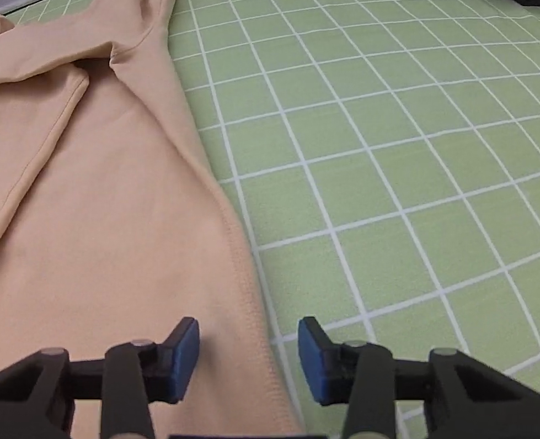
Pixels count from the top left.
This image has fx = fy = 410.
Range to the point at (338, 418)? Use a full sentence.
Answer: Along the camera's viewing axis, the point at (338, 418) is 13.9 cm out.
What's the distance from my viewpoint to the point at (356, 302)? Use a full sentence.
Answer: The camera sees the point at (356, 302) at a depth of 17.4 cm.
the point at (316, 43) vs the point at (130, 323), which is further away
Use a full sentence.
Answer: Between the point at (316, 43) and the point at (130, 323), the greater distance from the camera belongs to the point at (316, 43).
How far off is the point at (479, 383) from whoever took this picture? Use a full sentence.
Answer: As far as I can tell, the point at (479, 383) is 7.6 cm from the camera.
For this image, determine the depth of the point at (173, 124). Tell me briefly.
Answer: The camera depth at the point at (173, 124) is 23.5 cm.
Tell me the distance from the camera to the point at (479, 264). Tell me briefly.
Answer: The depth of the point at (479, 264) is 17.9 cm.
